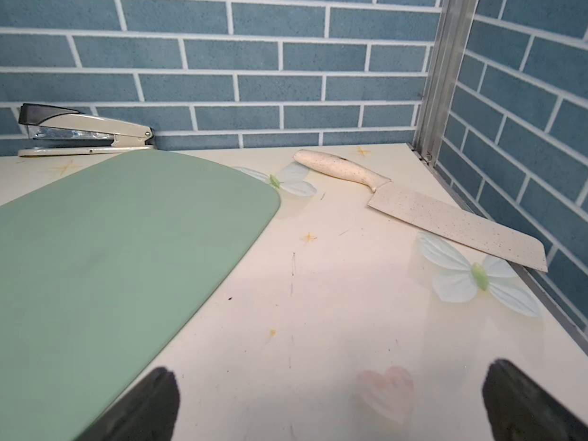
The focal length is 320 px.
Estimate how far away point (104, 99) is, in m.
0.422
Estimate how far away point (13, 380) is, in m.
0.198
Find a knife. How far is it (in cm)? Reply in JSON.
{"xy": [417, 209], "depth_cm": 37.0}
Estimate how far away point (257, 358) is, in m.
0.219
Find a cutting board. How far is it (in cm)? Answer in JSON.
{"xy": [19, 318], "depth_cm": 23.1}
